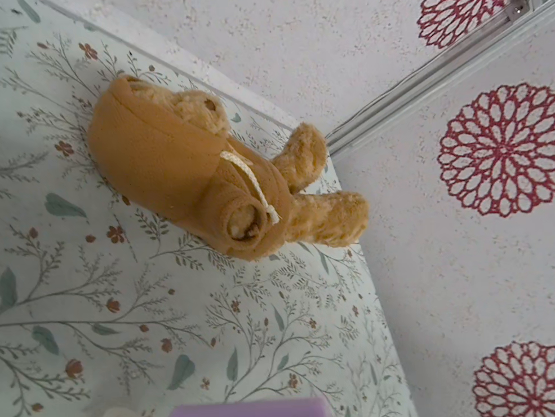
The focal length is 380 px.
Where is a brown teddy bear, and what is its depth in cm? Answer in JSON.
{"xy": [168, 156], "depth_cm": 30.6}
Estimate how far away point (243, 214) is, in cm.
32.4
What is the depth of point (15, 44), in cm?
32.3
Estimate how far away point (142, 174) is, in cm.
30.3
